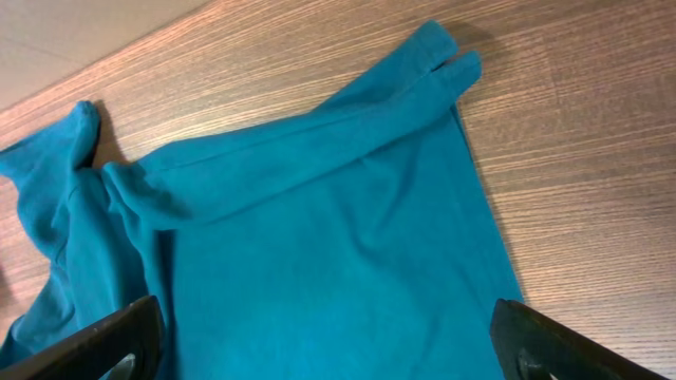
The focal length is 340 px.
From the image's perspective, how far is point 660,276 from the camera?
23.1 cm

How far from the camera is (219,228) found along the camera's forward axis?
35.1 centimetres

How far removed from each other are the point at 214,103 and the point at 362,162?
0.167 meters

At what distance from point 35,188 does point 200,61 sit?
27.9 cm

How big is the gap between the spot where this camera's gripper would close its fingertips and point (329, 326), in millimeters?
235

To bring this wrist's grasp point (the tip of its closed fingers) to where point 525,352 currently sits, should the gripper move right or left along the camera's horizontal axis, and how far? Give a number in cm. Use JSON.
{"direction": "right", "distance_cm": 4.5}

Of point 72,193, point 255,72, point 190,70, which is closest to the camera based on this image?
point 255,72

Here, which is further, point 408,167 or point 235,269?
point 235,269

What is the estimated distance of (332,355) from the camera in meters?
0.311

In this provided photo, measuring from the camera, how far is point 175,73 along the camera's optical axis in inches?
14.32

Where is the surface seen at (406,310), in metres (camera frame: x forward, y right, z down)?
(0.287, 0.060, 0.102)

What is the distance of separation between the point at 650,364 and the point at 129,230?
1.545 feet

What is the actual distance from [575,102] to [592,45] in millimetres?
41

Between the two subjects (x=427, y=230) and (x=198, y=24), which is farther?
(x=198, y=24)

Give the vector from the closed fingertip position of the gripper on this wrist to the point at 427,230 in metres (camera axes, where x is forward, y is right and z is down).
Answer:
(0.186, 0.076, -0.001)

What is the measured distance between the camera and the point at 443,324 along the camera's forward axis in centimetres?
27.8

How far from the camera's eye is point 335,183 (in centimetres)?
30.7

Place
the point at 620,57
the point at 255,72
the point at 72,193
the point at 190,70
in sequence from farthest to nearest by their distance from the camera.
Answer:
the point at 72,193, the point at 190,70, the point at 255,72, the point at 620,57

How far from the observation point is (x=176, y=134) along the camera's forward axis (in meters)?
0.366

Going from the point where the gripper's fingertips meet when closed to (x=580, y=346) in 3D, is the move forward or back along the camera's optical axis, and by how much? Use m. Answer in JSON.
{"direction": "back", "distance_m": 0.029}

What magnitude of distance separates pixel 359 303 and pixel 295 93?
0.199 metres

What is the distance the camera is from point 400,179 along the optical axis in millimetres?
287

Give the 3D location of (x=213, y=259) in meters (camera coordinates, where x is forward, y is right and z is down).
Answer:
(0.354, -0.125, 0.073)

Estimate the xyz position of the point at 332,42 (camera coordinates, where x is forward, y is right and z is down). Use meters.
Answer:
(0.304, -0.002, -0.130)

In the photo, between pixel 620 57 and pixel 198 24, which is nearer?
pixel 620 57

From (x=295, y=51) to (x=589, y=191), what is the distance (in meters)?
0.265

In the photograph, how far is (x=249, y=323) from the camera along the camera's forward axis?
341mm
